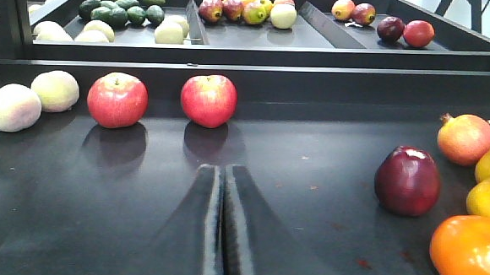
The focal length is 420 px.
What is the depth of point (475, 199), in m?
0.51
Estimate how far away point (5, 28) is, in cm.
80.1
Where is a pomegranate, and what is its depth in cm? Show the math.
Pixel: (464, 138)
Edge pixels: (464, 165), (466, 114)
Size in pixels = √((466 − 464)² + (165 − 114)²) = 51 px
Physical size ≈ 7.9 cm
Depth = focal length × physical size ÷ size in pixels = 420 × 7.9 ÷ 51 = 65.1 cm
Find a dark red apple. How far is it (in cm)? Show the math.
Pixel: (406, 181)
Edge pixels: (407, 146), (407, 216)
Size in pixels = 216 − 146 = 70 px
Physical size ≈ 8.6 cm
Depth = focal length × physical size ÷ size in pixels = 420 × 8.6 ÷ 70 = 51.6 cm
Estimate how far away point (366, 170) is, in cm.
63.5
